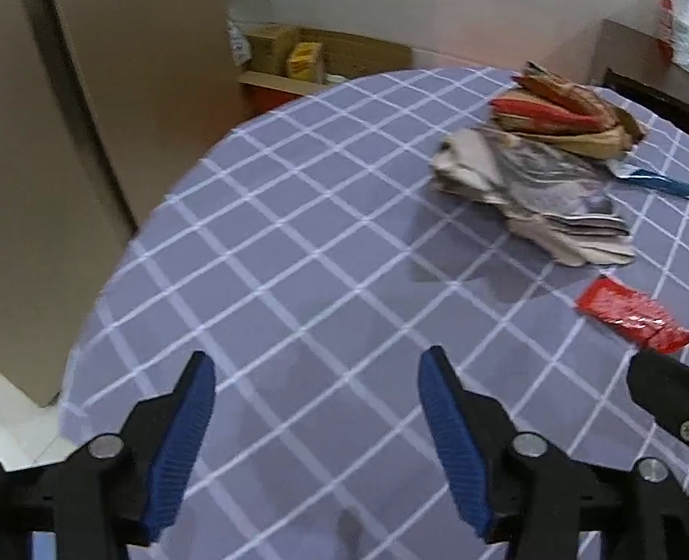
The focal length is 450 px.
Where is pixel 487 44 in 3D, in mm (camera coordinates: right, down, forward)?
(399, -627, 1036)

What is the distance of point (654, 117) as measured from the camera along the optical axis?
14.00 inches

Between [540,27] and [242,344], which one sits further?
[540,27]

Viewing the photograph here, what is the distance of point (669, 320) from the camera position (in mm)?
195

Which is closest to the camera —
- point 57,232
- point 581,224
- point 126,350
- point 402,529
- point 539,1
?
point 402,529

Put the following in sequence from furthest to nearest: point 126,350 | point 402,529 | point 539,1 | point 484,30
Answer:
point 484,30
point 539,1
point 126,350
point 402,529

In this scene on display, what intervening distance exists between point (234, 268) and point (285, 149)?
0.115m

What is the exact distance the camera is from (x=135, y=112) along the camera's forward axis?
80.0 centimetres

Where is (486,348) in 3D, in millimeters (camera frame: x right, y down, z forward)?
(69, 34, 206)

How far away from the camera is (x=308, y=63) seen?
45.05 inches

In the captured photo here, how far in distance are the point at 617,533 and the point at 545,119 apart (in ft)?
0.955

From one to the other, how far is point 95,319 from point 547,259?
0.260 metres

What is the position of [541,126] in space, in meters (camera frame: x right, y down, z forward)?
(0.146, -0.109, 0.288)

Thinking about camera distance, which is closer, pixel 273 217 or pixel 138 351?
pixel 138 351

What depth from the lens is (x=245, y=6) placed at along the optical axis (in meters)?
1.297

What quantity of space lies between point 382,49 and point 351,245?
1.152 metres

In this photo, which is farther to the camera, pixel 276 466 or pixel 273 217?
pixel 273 217

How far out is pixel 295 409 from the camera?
0.188m

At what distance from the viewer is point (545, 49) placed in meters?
0.956

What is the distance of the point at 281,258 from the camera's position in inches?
9.59

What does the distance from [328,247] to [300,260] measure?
18mm

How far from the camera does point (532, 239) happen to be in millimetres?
229

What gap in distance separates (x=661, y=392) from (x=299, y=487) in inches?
5.35
